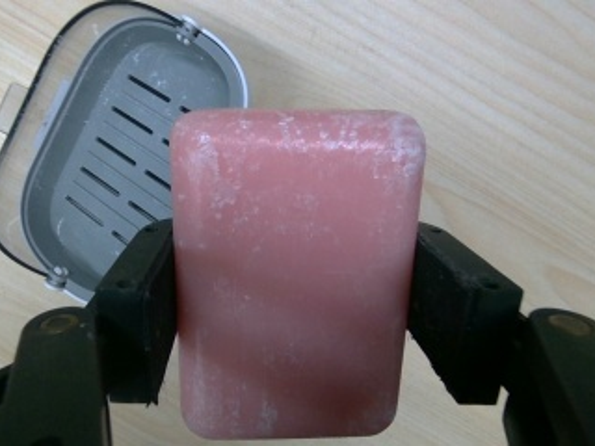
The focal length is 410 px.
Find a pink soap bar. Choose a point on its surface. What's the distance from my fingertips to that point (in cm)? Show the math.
Where the fingertips would meet: at (286, 246), depth ≈ 11.2 cm
Pink soap bar: at (296, 181), depth ≈ 7.8 cm
Ahead = object depth - fingertip depth = 7.8 - 11.2 = -3.4 cm
Right of the fingertips ≈ -0.1 cm
Down from the fingertips ≈ -1.4 cm
Distance = √(ahead² + right² + down²) = √((-3.4)² + (-0.1)² + (-1.4)²) = 3.7 cm
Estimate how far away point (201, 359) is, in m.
0.088
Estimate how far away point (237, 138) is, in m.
0.076
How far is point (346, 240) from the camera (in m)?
0.081
